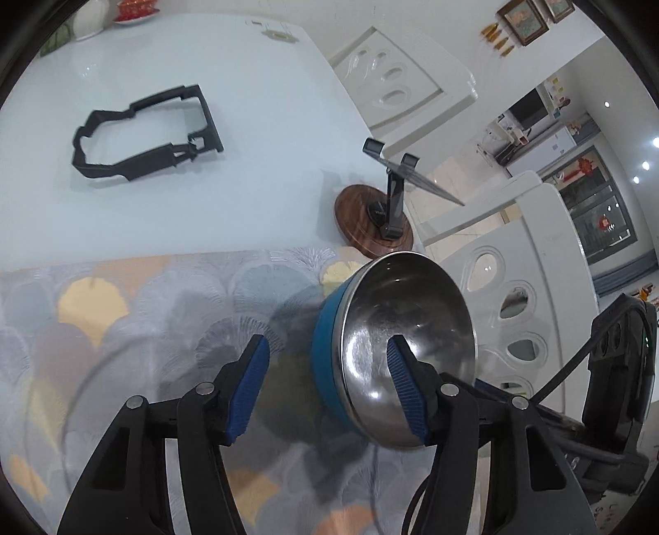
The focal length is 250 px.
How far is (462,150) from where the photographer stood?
9.136ft

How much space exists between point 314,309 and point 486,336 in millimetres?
249

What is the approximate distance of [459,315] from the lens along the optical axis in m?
0.16

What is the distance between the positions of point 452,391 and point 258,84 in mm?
376

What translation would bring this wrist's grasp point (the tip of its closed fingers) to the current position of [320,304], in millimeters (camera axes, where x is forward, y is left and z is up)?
(49, 4, 13)

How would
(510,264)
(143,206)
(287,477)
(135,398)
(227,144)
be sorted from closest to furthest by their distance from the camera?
(135,398), (287,477), (143,206), (227,144), (510,264)

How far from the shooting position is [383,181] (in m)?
0.29

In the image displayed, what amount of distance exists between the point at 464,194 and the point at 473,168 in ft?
2.94

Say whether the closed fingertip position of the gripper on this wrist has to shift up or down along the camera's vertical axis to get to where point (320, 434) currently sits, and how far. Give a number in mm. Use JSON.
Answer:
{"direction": "down", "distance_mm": 74}

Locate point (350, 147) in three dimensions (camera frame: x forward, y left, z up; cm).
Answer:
(28.8, -3.0, 16.0)

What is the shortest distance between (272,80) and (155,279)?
1.042 feet

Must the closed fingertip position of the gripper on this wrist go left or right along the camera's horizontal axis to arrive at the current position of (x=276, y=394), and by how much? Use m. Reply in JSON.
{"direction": "left", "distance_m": 0.031}

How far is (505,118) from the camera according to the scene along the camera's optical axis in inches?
101.00

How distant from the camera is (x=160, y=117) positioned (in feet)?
0.59

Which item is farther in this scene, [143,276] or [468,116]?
[468,116]

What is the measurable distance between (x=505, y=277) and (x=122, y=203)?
41.2cm

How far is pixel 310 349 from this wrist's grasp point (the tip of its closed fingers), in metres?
0.04

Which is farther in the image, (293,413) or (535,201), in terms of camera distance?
(535,201)

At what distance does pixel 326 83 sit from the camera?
335 mm

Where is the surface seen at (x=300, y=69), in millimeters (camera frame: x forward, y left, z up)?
(323, 44, 348)

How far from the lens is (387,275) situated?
0.15 metres

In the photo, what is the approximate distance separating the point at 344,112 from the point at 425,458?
43.7 centimetres

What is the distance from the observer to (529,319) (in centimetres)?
23.7

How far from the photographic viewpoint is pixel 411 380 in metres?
0.08

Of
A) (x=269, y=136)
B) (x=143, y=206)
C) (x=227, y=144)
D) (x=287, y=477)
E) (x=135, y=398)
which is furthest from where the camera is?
(x=269, y=136)

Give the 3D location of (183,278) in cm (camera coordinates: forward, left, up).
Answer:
(14.2, 9.1, -0.3)

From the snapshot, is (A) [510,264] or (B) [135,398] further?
(A) [510,264]
